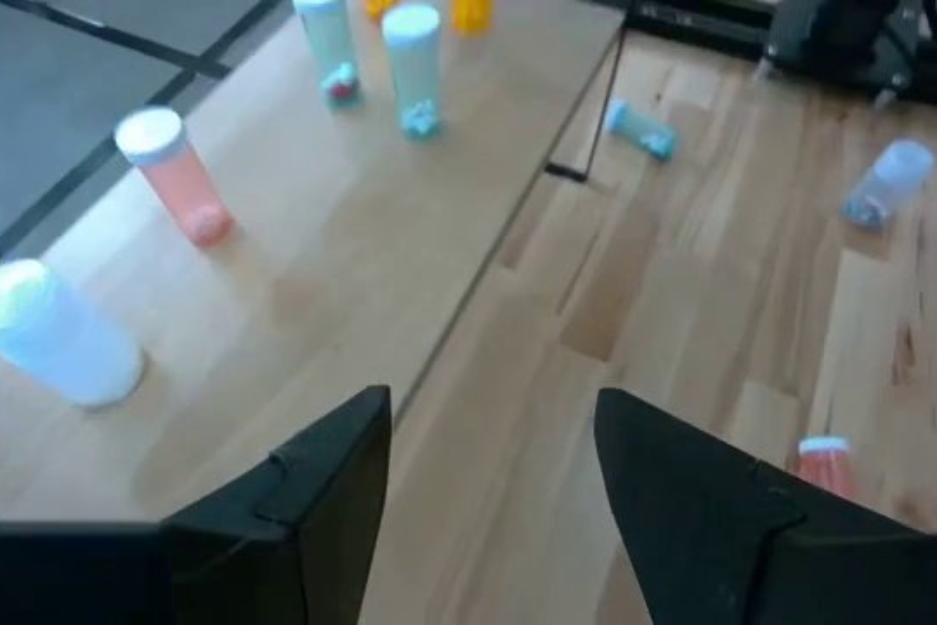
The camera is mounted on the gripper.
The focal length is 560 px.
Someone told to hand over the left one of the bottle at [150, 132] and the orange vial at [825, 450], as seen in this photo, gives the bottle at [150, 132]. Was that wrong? no
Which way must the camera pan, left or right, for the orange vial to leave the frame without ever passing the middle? left
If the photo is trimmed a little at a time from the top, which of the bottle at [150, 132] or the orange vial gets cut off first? the bottle
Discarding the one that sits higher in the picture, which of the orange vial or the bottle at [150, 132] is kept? the orange vial
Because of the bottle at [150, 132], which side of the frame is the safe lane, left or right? right
